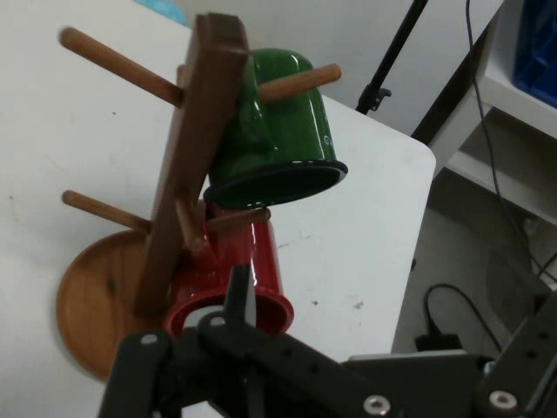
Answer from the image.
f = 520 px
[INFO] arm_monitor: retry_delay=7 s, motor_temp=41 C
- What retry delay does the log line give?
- The retry delay is 7 s.
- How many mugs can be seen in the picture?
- Two mugs.
- Which is the far one, the point at (479, 252) or the green mug located at (278, 131)?
- The point at (479, 252)
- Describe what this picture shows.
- A green mug and a red mug hang on a wooden stand with pegs on a white table, with dark gripper parts in the foreground.
- what is distance of the point at (285, 244) to the camera
- About 56.1 cm
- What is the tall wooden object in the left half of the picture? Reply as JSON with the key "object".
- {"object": "mug tree"}
- Tell me how far into the scene the point at (307, 143) sits, measured from the camera.
- About 28.7 cm
